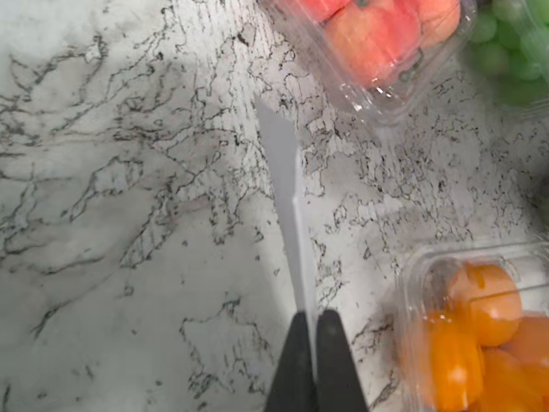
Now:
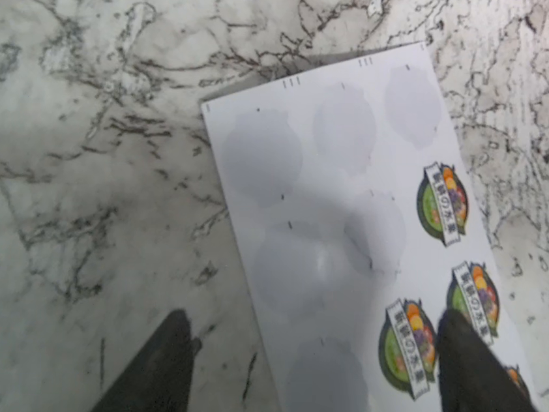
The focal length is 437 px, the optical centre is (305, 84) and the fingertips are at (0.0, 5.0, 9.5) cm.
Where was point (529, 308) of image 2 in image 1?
[273, 263]
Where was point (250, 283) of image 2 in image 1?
out of view
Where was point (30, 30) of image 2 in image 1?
out of view
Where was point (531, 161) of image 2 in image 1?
[258, 147]
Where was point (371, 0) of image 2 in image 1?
[88, 48]
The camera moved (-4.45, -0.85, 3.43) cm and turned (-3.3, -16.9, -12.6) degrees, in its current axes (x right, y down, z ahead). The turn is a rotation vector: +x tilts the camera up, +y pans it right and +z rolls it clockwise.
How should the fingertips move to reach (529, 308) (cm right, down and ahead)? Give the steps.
Match in image 1: (273, 263)
Lens distortion: small
Corrected for the turn = (273, 263) rotated by (3.3, 16.9, 12.6) degrees = (366, 239)
Shift in x = 366 - 529 = -163 px
Pixels from centre = 366 - 305 = 61 px
Depth = (focal length · move right - pixels from centre · move ahead) / shift = (437 · (-4.45) - 61 · 3.43) / (-163) = (-1944.65 - 209.23) / (-163) = -2153.88 / (-163) = 13.2 cm
Right of the camera ≈ 6.7 cm
Down from the camera ≈ 6.3 cm
Offset = (right, down, depth) - fingertips = (6.7, 6.3, 13.2) - (0.0, 5.0, 9.5) = (6.7, 1.3, 3.7) cm
Between the fingers? no
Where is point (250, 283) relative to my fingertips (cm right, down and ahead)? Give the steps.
Match in image 1: out of view, so can't triangulate
Estimated depth ≈ 11.1 cm
Right of the camera ≈ -1.4 cm
Down from the camera ≈ 4.7 cm
Offset = (right, down, depth) - fingertips = (-1.4, 4.7, 11.1) - (0.0, 5.0, 9.5) = (-1.4, -0.3, 1.6) cm
Between the fingers? no
